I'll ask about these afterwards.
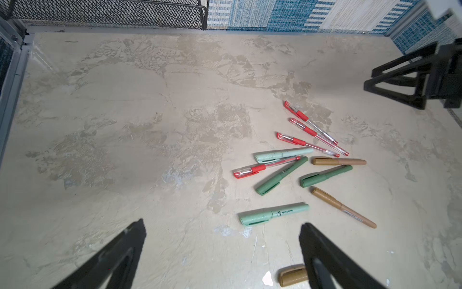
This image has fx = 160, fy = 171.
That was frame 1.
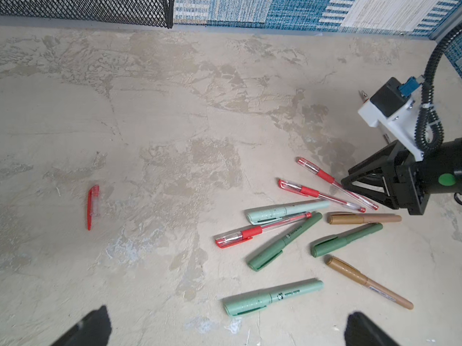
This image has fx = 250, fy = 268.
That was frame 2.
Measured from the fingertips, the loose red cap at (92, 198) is 266 millimetres away.
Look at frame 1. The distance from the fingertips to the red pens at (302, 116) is 366 millimetres.
